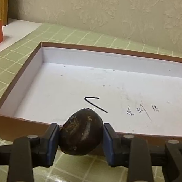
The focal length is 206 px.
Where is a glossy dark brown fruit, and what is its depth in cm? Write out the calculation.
Position in the image: (81, 131)
Endpoints: (63, 152), (99, 116)
Apparent size = sqrt((99 - 63)**2 + (152 - 116)**2) = 51 px
Actual size ~ 3.6 cm
Distance from the camera = focal length * actual size / apparent size = 206 * 3.6 / 51 = 14.5 cm
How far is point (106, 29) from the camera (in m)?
0.578
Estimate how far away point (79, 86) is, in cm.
35.2
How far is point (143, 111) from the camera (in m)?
0.305
